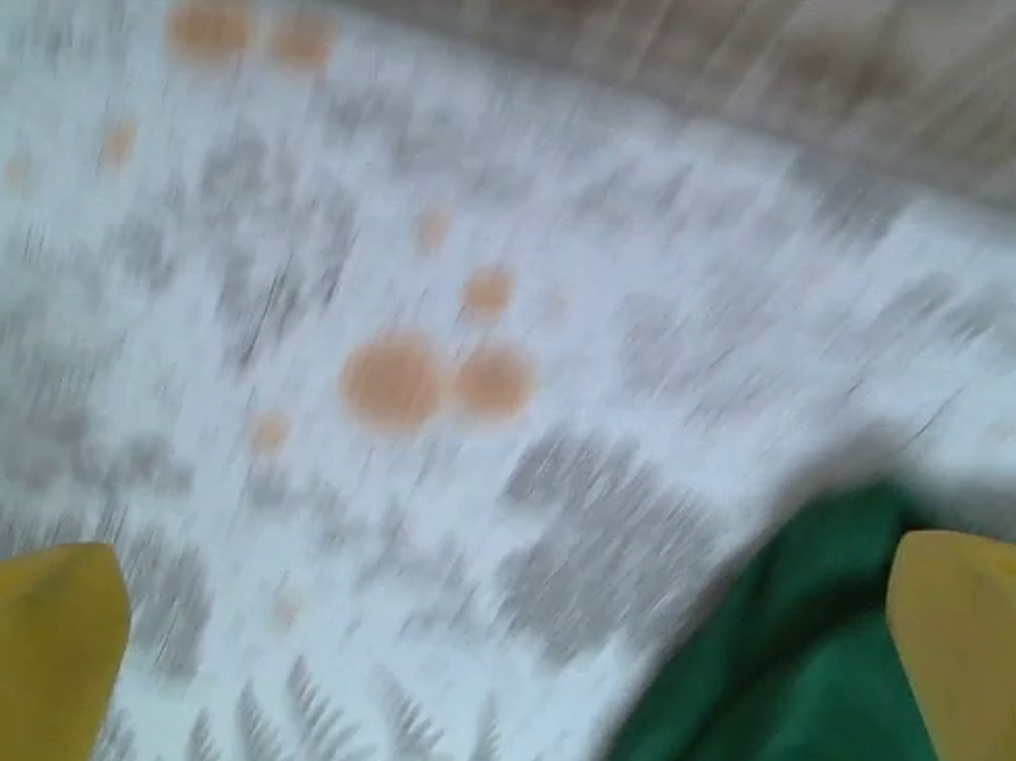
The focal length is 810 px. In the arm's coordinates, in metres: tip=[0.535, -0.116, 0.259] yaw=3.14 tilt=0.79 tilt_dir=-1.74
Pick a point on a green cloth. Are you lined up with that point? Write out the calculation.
Green cloth: at (786, 687)
Where the gripper would land if lowered vertically: (408, 557)
Offset right in the image ≈ 0.132 m
Offset up in the image ≈ -0.046 m
Image right, in the arm's axes = (cos(yaw), sin(yaw)) = (cos(3.14), sin(3.14)) = (-1.000, 0.002)
Image up, in the arm's axes = (-sin(yaw), cos(yaw)) = (-0.002, -1.000)
Move = offset right * image right + offset up * image up = 0.132 * (-1.000, 0.002) + (-0.046) * (-0.002, -1.000) = (-0.132, 0.046) m
Target = tip + move = (0.535, -0.116) + (-0.132, 0.046) = (0.403, -0.070) m
Distance to move = sqrt((-0.132)^2 + 0.046^2) = 0.140 m
Lined up (within 0.02 m)? 0.140 >= 0.02, so no
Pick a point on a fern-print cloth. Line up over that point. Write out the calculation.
Fern-print cloth: at (146, 189)
Where the gripper would land if lowered vertically: (408, 557)
Offset right in the image ≈ -0.113 m
Offset up in the image ≈ 0.149 m
Image right, in the arm's axes = (cos(yaw), sin(yaw)) = (cos(3.14), sin(3.14)) = (-1.000, 0.002)
Image up, in the arm's axes = (-sin(yaw), cos(yaw)) = (-0.002, -1.000)
Move = offset right * image right + offset up * image up = -0.113 * (-1.000, 0.002) + 0.149 * (-0.002, -1.000) = (0.113, -0.149) m
Target = tip + move = (0.535, -0.116) + (0.113, -0.149) = (0.648, -0.265) m
Distance to move = sqrt(0.113^2 + (-0.149)^2) = 0.187 m
Lined up to begin with (within 0.02 m)? 0.187 >= 0.02, so no
